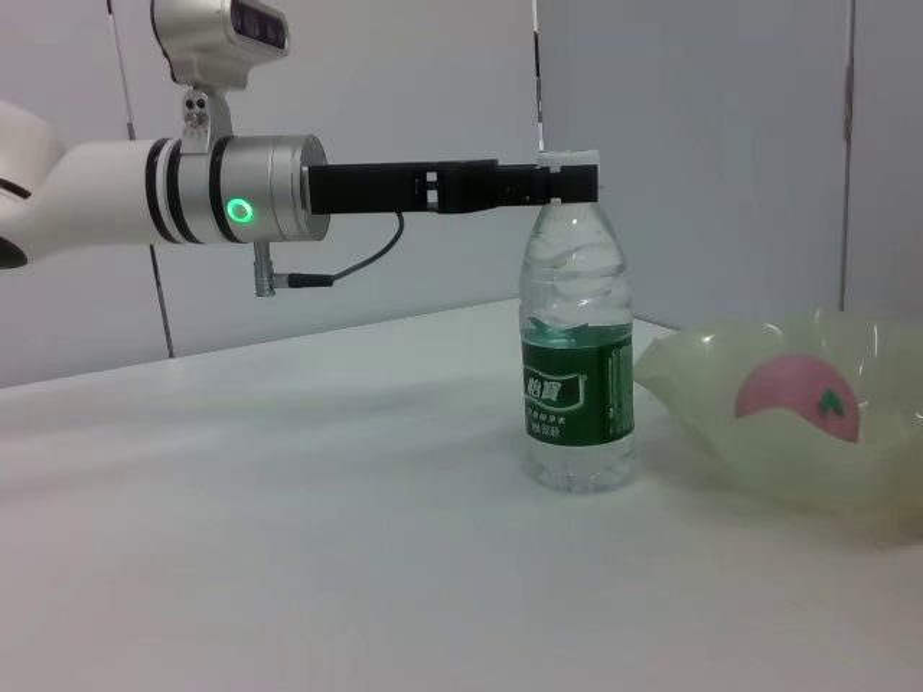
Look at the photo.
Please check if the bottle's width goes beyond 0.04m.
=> Yep.
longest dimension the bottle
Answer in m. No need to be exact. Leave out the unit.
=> 0.15
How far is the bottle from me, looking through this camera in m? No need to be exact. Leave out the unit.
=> 0.44
